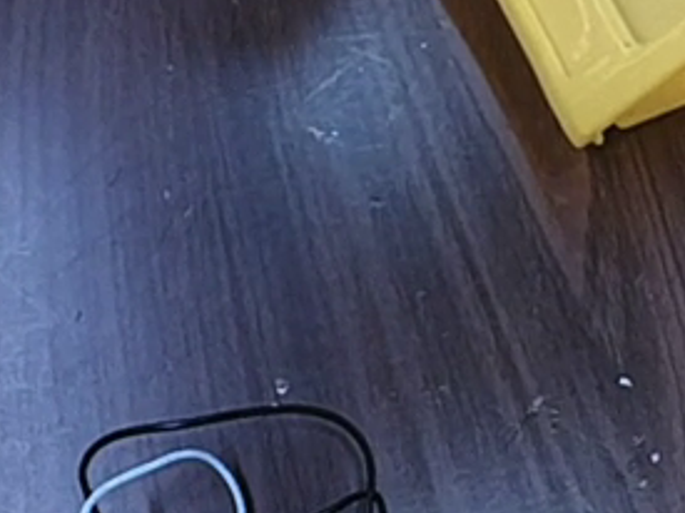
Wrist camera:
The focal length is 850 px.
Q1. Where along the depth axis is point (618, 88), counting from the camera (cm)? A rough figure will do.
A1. Roughly 20 cm from the viewpoint.

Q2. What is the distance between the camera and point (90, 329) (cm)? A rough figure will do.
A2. Roughly 22 cm.

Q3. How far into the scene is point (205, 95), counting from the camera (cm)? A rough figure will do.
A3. Looks like 25 cm.

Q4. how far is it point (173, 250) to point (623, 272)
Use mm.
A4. I get 125 mm.

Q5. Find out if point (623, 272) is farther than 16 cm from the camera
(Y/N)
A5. Y.

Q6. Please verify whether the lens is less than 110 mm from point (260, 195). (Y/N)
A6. N.

